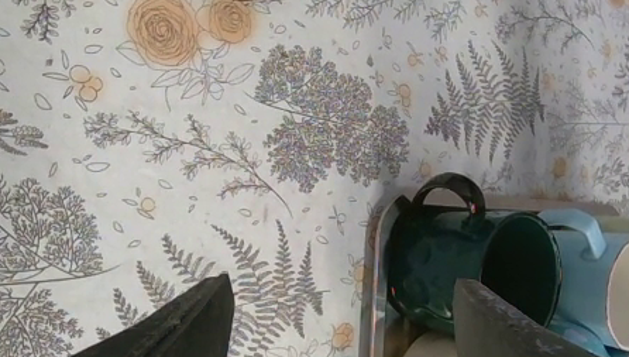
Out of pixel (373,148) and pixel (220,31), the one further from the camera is pixel (373,148).
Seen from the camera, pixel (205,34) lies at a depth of 34 centimetres.
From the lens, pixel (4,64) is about 28 centimetres away.
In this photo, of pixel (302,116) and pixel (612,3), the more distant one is pixel (612,3).
